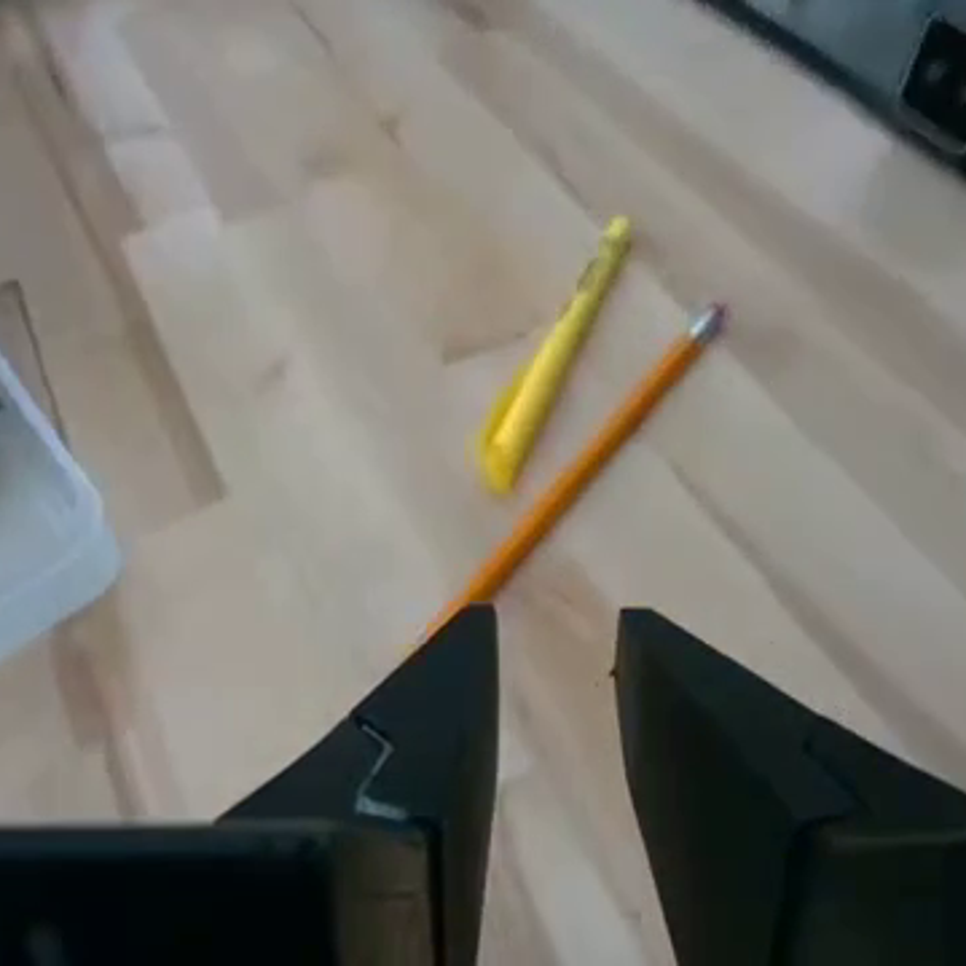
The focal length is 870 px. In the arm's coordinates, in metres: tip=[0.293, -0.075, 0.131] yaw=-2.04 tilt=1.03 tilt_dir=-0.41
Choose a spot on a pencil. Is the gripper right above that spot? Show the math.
Pencil: pixel (591, 460)
Going straight down, the gripper lands at: (575, 914)
Error right in the image ≈ 0.014 m
Error up in the image ≈ 0.137 m
Image right, in the arm's axes = (cos(yaw), sin(yaw)) = (cos(-2.04), sin(-2.04)) = (-0.452, -0.892)
Image up, in the arm's axes = (-sin(yaw), cos(yaw)) = (0.892, -0.452)
Move = error right * image right + error up * image up = 0.014 * (-0.452, -0.892) + 0.137 * (0.892, -0.452) = (0.116, -0.074) m
Goal = tip + move = (0.293, -0.075) + (0.116, -0.074) = (0.409, -0.149) m
Distance to move = sqrt(0.116^2 + (-0.074)^2) = 0.138 m
Lined up (within 0.02 m)? 0.138 >= 0.02, so no
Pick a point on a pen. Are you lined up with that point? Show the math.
Pen: pixel (556, 377)
Going straight down, the gripper lands at: (575, 914)
Error right in the image ≈ 0.005 m, ignoring height (the point only appears left of the landing spot because of the viewpoint)
Error up in the image ≈ 0.173 m
Image right, in the arm's axes = (cos(yaw), sin(yaw)) = (cos(-2.04), sin(-2.04)) = (-0.452, -0.892)
Image up, in the arm's axes = (-sin(yaw), cos(yaw)) = (0.892, -0.452)
Move = error right * image right + error up * image up = 0.005 * (-0.452, -0.892) + 0.173 * (0.892, -0.452) = (0.152, -0.083) m
Goal = tip + move = (0.293, -0.075) + (0.152, -0.083) = (0.445, -0.158) m
Distance to move = sqrt(0.152^2 + (-0.083)^2) = 0.173 m
Lined up (within 0.02 m)? 0.173 >= 0.02, so no
